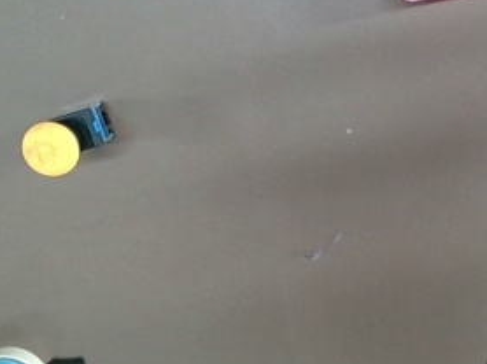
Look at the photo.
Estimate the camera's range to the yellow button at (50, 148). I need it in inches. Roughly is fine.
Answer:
About 19 inches.
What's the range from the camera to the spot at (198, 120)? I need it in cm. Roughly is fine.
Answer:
It's roughly 55 centimetres from the lens.
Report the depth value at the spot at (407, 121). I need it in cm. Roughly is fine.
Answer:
53 centimetres from the camera.
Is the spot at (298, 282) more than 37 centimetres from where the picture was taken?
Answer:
yes
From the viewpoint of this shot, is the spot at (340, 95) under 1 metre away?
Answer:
yes
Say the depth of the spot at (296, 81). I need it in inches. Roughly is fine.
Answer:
Estimated at 21 inches.
